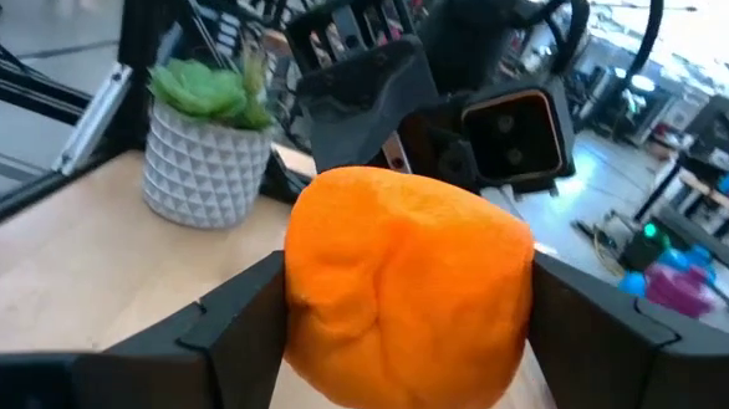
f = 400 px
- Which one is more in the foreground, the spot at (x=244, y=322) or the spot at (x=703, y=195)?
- Going with the spot at (x=244, y=322).
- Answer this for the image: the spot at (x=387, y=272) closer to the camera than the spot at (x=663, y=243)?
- Yep.
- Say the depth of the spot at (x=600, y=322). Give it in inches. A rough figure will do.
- It's 3 in away.
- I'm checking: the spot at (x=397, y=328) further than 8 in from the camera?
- Nope.
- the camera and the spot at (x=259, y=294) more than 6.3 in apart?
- Nope.
